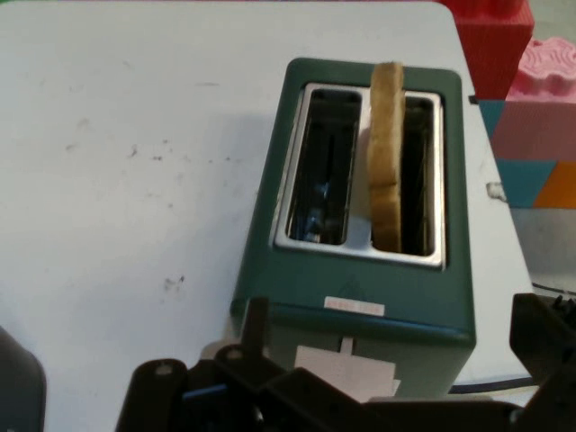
Check whether pixel (208, 319) lies at a greater depth than the bread near (387, 171).
A) Yes B) No
A) Yes
Check whether the lever near (347, 369) lies at a greater depth than pixel (325, 165).
A) No B) Yes
A) No
Check whether the toaster near (360, 298) lies at a greater depth than pixel (1, 310).
A) No B) Yes
A) No
